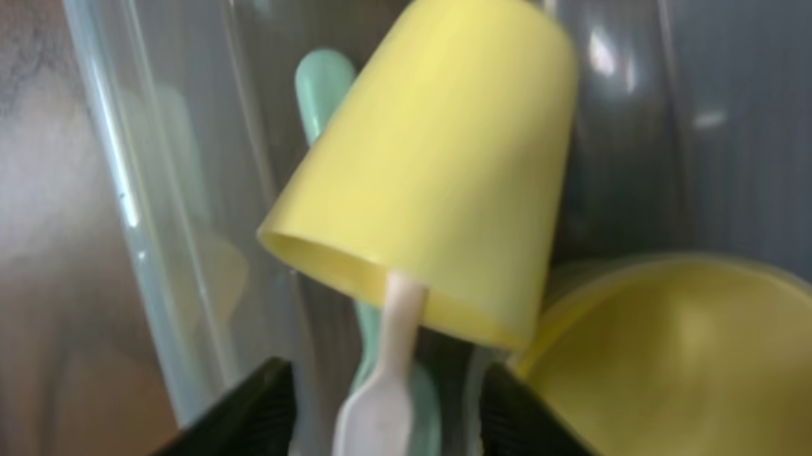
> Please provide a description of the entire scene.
A clear plastic container holds two yellow cups along with a pale pink utensil and a mint green one. One cup lies tipped over the utensils, while the other is partly visible at the lower right with its opening in view. Dark, blurred gripper fingertips appear at the bottom edge, and a brown surface is visible to the left.
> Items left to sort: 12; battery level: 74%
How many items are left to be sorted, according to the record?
12 items
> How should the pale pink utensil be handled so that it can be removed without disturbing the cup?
Grip it gently by the exposed portion and draw it slowly out from the cup's opening.
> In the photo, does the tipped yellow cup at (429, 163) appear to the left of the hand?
no
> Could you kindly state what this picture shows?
The picture shows a close view of yellow cups and pastel-coloured utensils in a clear plastic container, with dark gripper fingertips in the foreground.
